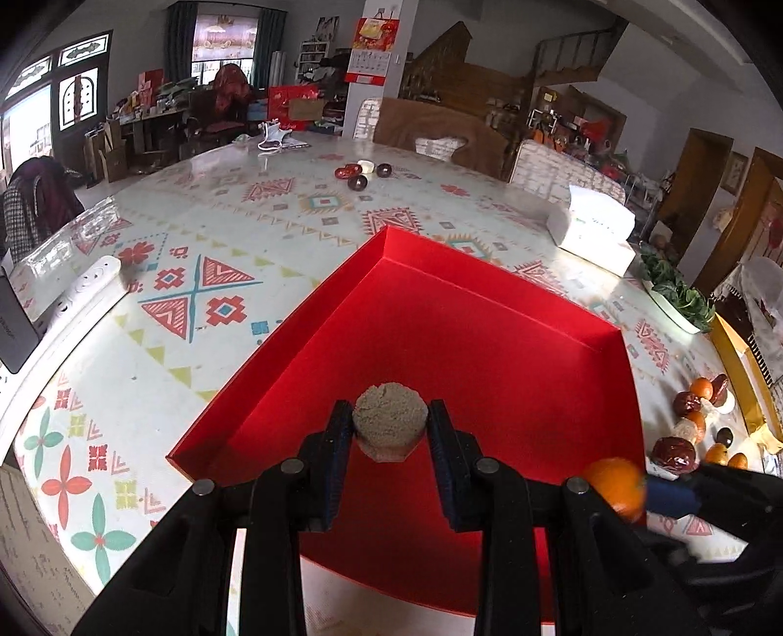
Question: If the gripper picked up the tan crumbly puck, would it bring it closer to the camera or farther from the camera to place it at the red tray located at (490, 343)?
Answer: farther

Question: Does the tan crumbly puck span more than 0.01m in width? Answer yes or no.
Answer: yes

